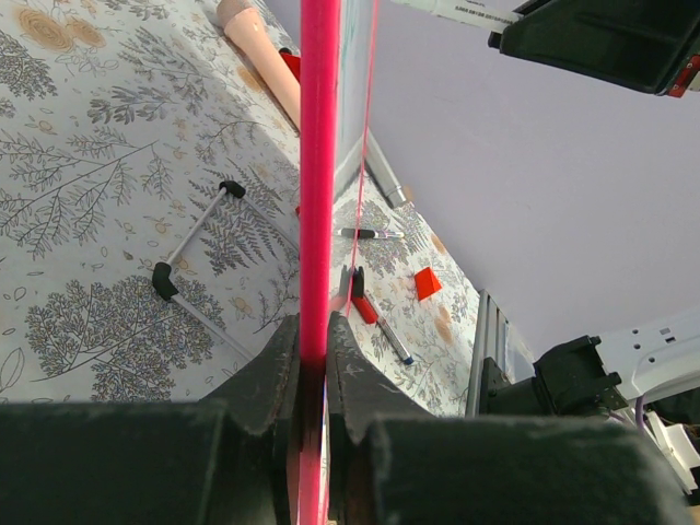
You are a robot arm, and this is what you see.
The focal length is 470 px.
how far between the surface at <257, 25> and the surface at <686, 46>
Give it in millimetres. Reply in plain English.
The Euclidean distance from the surface at <257, 25> to the surface at <686, 46> measures 473 mm.
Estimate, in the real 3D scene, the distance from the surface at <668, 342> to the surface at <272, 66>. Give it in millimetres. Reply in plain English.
The vector from the surface at <668, 342> to the surface at <272, 66> has a length of 534 mm.
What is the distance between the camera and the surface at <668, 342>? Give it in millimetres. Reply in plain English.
In camera coordinates, the surface at <668, 342> has a depth of 493 mm.
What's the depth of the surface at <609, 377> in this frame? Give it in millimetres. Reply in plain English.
The surface at <609, 377> lies at roughly 506 mm from the camera.
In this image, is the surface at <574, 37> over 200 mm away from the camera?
yes
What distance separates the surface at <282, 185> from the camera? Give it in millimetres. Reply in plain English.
The surface at <282, 185> lies at roughly 493 mm from the camera.
